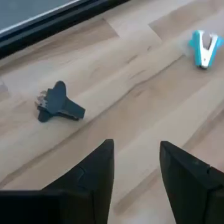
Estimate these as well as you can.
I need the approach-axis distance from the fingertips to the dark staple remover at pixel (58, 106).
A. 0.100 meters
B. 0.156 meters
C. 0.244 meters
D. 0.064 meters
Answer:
A. 0.100 meters
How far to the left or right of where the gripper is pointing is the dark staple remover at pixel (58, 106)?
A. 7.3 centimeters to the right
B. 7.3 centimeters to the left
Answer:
B. 7.3 centimeters to the left
